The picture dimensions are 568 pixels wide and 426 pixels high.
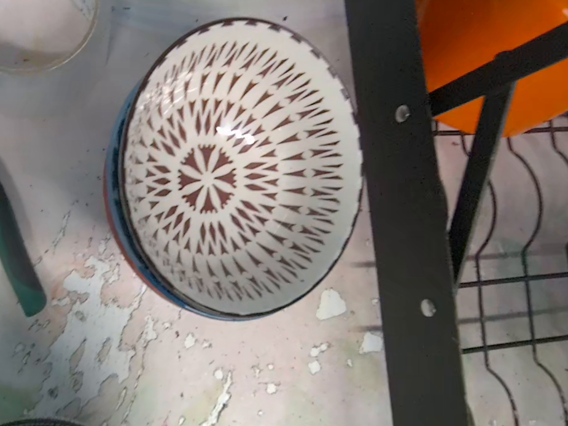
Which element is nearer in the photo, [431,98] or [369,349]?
[431,98]

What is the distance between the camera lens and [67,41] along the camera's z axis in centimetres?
22.8

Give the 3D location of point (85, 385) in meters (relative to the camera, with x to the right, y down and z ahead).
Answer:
(-0.110, 0.091, 0.208)

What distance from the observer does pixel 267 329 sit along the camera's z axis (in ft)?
0.864

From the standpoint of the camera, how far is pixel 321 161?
0.218 meters

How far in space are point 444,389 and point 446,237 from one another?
2.70 inches

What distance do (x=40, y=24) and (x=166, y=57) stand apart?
0.134 metres

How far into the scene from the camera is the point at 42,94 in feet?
0.625

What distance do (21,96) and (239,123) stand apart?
11.5 cm

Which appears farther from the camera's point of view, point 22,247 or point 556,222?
point 556,222

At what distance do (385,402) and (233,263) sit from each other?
0.151 meters

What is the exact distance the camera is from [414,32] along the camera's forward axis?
243 mm

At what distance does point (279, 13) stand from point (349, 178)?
0.145 metres

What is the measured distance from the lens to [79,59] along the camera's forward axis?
7.41 inches

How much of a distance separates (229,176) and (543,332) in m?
0.258

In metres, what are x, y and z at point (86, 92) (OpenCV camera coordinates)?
(-0.117, -0.068, 0.226)

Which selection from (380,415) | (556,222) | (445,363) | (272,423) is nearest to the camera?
(445,363)

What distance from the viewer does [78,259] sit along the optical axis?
0.215 meters

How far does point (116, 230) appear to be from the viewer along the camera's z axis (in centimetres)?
16.0

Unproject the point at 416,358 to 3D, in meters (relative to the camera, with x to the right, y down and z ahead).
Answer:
(0.064, 0.072, 0.247)

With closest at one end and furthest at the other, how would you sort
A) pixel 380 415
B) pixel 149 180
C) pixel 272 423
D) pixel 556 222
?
pixel 149 180
pixel 272 423
pixel 380 415
pixel 556 222

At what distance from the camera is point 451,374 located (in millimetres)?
228
